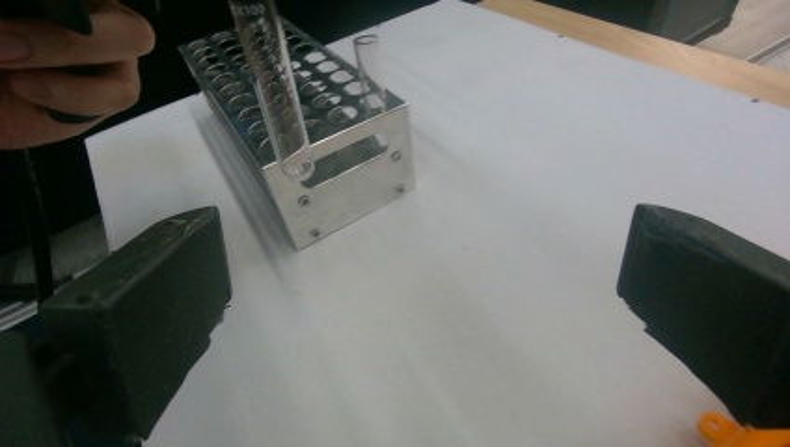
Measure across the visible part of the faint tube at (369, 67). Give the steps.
Real size ≈ 4.5 cm
Endpoints: (365, 36), (376, 112)
Size in the image = √((376 - 365)² + (112 - 36)²) = 77 px
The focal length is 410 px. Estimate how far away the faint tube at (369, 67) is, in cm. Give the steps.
Distance from the camera = focal length · real size / size in the image = 410 · 4.5 / 77 = 24.0 cm
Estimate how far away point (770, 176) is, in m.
0.276
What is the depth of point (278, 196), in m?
0.250
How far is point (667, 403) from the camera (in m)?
0.188
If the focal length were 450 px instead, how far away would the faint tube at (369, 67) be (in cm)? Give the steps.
Distance from the camera = focal length · real size / size in the image = 450 · 4.5 / 77 = 26.3 cm
